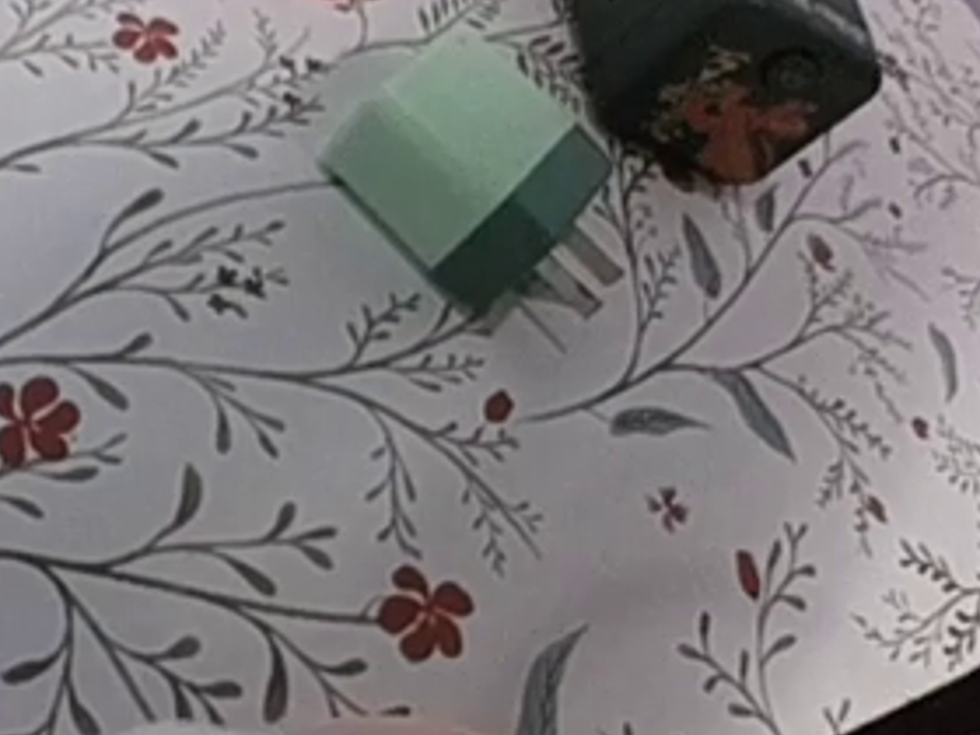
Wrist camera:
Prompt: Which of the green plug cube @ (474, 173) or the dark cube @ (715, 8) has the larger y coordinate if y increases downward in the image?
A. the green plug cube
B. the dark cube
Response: A

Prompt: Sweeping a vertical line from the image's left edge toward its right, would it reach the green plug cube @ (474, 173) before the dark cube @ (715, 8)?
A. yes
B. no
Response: A

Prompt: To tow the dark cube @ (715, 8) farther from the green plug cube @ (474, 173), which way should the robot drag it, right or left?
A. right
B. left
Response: A

